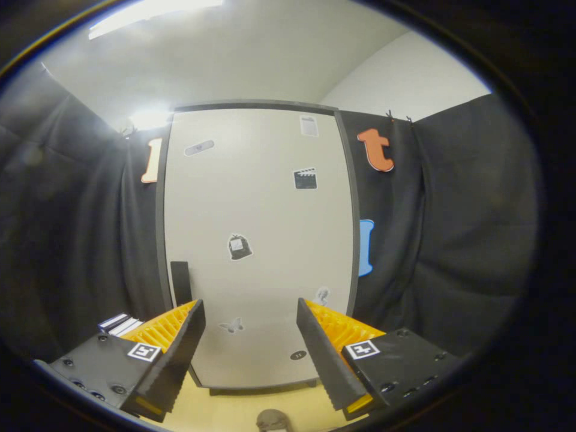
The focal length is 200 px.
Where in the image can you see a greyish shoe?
(273, 420)

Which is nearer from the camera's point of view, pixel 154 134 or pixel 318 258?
pixel 318 258

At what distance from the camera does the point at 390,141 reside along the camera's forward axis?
0.980 m

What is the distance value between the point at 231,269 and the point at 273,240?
90 millimetres

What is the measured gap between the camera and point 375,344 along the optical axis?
0.250 ft

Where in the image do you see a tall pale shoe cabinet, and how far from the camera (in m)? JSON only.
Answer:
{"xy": [257, 240], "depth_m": 0.318}

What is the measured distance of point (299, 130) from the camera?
1.176 feet

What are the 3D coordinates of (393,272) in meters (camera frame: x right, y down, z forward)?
(0.556, 0.320, 0.873)

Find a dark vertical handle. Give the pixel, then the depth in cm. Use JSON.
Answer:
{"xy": [180, 282], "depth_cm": 26.4}

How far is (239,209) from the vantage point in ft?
1.039

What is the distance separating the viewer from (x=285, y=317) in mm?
315

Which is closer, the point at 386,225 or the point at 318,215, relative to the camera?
the point at 318,215

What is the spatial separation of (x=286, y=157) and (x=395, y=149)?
0.953 m

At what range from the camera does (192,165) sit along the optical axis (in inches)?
11.94

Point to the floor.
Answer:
[227, 408]

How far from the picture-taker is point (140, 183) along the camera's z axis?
80.0cm

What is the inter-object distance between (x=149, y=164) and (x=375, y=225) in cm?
124.3

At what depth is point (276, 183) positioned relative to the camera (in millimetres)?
336

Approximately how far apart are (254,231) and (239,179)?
10.4cm

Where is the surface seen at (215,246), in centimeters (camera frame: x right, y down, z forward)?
(-11.6, 5.6, 30.0)
